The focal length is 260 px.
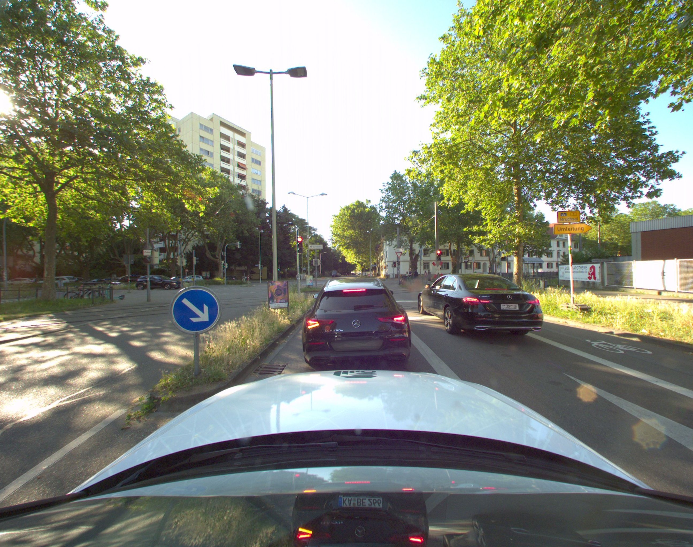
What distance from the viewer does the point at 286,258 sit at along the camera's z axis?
6132 cm

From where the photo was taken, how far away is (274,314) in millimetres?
7701

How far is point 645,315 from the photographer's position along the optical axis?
7.21 metres

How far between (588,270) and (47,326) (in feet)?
96.7

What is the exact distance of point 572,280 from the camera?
21.2 m

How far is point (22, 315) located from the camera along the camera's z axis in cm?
1090

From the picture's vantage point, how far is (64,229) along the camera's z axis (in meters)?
16.8

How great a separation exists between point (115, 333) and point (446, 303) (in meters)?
9.16

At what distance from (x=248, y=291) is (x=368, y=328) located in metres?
21.6

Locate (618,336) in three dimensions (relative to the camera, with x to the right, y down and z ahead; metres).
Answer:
(6.24, 1.47, 6.04)

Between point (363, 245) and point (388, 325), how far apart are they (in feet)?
196

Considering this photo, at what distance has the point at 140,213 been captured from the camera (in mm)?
17990

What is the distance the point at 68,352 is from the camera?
563 centimetres

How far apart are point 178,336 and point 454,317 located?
6.96 metres

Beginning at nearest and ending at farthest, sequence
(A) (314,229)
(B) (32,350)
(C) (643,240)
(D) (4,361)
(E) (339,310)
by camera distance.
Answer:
(E) (339,310) < (D) (4,361) < (B) (32,350) < (C) (643,240) < (A) (314,229)

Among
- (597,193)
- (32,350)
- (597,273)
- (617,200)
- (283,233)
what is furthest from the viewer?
(283,233)

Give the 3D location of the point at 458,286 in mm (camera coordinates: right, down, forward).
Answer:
(2535, 336, 6129)

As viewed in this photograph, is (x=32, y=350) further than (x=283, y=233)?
No

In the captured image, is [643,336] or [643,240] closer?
[643,336]

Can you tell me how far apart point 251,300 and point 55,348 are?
32.0ft

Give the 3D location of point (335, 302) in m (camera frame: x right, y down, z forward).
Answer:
(-0.25, 0.46, 4.01)

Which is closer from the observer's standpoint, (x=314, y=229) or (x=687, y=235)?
(x=687, y=235)

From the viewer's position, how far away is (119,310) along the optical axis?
495 inches
